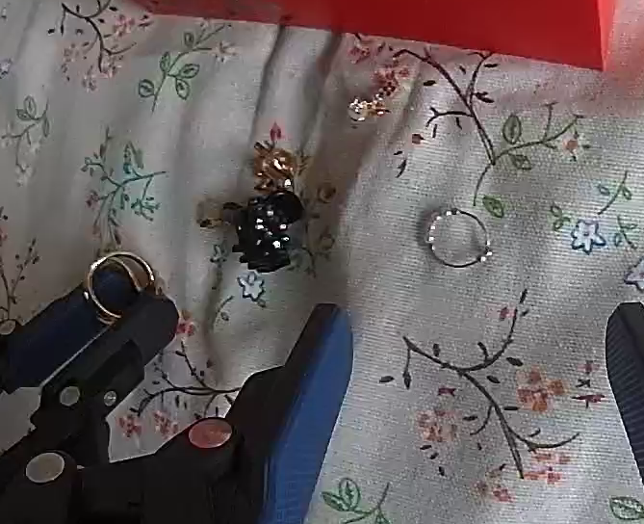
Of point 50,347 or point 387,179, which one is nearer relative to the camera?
point 387,179

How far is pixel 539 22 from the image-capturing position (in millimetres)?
124

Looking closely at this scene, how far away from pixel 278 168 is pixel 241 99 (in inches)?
1.16

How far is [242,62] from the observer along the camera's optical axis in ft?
0.655

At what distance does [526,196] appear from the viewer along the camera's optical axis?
5.87 inches

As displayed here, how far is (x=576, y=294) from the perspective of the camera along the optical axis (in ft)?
0.469

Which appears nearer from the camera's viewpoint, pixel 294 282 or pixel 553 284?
pixel 553 284

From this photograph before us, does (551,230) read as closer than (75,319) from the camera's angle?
Yes

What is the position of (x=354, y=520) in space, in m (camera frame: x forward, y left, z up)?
(0.158, -0.005, -0.074)

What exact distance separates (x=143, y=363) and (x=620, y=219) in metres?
0.151

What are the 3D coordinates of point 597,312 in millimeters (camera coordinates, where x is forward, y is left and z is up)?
(139, -69, -14)

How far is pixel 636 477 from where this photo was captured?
13.0 centimetres

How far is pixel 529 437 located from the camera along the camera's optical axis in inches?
5.53

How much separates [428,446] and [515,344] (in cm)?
3.6

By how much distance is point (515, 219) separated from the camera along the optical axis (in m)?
0.151

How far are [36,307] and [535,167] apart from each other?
205 millimetres

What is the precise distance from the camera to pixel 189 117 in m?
0.208

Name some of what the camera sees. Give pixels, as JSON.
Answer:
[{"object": "thin silver ring", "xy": [458, 240]}]
